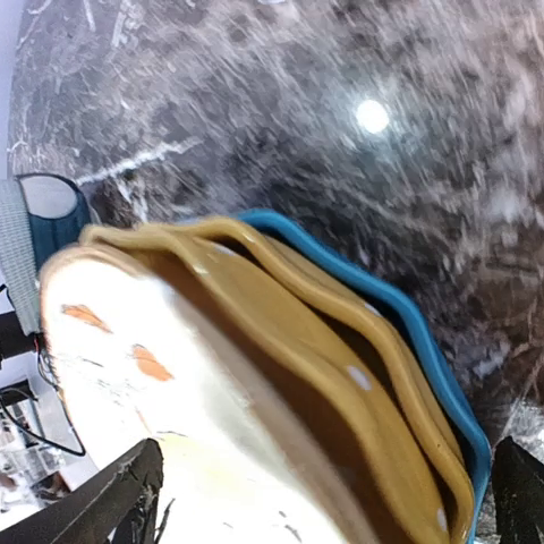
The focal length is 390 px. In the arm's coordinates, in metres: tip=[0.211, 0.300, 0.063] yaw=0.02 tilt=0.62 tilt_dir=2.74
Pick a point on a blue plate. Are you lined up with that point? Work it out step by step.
Blue plate: at (436, 374)
Going straight down, the gripper lands at: (405, 391)
Gap right in the image ~ 0.018 m
Gap up in the image ~ 0.022 m
Image right, in the arm's axes = (cos(yaw), sin(yaw)) = (cos(0.02), sin(0.02)) = (1.000, 0.020)
Image up, in the arm's axes = (-sin(yaw), cos(yaw)) = (-0.020, 1.000)
Move = gap right * image right + gap up * image up = 0.018 * (1.000, 0.020) + 0.022 * (-0.020, 1.000) = (0.018, 0.022) m
Target = tip + move = (0.211, 0.300) + (0.018, 0.022) = (0.229, 0.322) m
Length of the move = sqrt(0.018**2 + 0.022**2) = 0.028 m
Lined up (within 0.02 m)? 0.028 >= 0.02, so no
